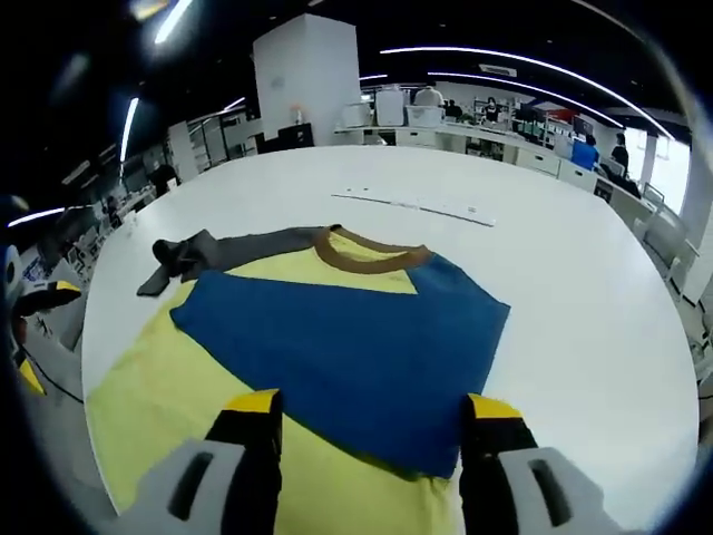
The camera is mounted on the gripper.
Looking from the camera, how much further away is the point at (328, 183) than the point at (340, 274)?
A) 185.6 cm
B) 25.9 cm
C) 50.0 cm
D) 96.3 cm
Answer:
B
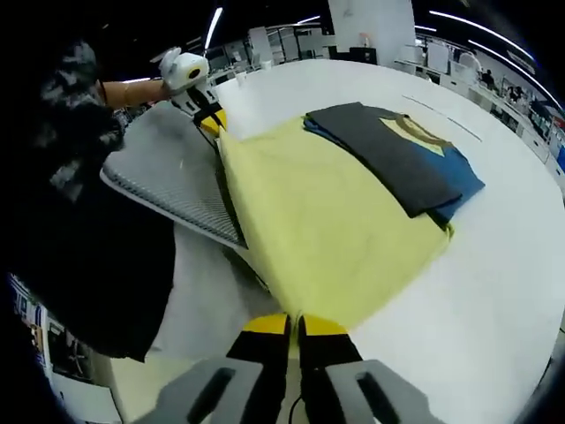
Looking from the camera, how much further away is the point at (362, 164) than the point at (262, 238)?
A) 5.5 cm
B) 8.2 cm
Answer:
B
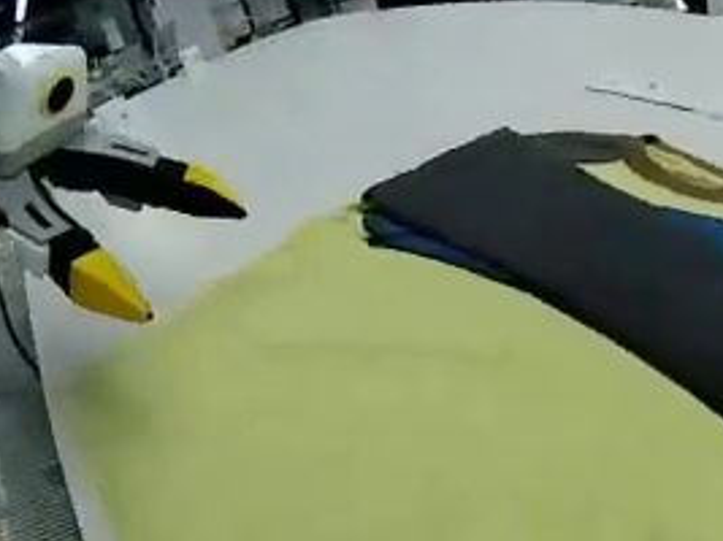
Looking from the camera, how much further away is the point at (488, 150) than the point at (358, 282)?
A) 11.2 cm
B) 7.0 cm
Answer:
A
